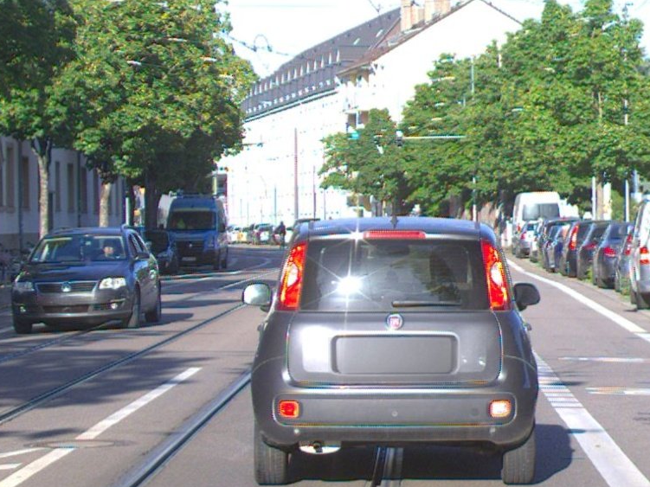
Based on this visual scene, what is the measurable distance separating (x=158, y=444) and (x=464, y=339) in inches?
188

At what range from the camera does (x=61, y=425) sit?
2194 cm

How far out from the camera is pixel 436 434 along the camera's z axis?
51.9 feet

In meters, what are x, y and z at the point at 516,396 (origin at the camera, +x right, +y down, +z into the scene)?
(1.03, 0.82, 15.94)

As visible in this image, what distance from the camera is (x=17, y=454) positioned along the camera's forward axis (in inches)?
766

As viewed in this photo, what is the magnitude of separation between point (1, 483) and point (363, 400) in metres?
2.44

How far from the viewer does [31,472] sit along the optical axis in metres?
18.0

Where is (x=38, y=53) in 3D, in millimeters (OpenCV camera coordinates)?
(-5759, -3804, 60118)

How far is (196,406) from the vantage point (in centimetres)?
2401

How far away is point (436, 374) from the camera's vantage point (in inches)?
636

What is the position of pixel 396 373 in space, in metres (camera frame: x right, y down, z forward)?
(0.39, 0.70, 16.12)

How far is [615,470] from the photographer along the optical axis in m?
17.9

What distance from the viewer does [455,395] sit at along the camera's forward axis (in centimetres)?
1585

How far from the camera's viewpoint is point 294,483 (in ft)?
52.9
